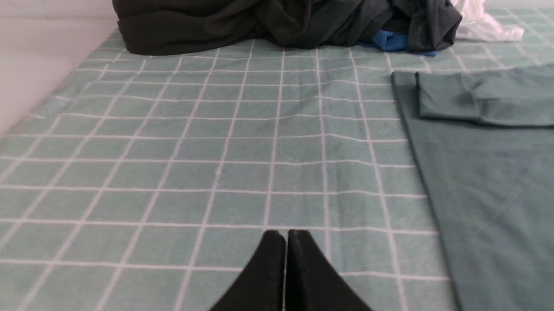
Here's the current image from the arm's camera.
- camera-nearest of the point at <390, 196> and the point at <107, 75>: point at <390, 196>
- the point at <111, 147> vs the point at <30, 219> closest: point at <30, 219>
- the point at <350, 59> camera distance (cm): 54.1
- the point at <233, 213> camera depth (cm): 31.3
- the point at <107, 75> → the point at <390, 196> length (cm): 39.7
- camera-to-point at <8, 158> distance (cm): 37.4
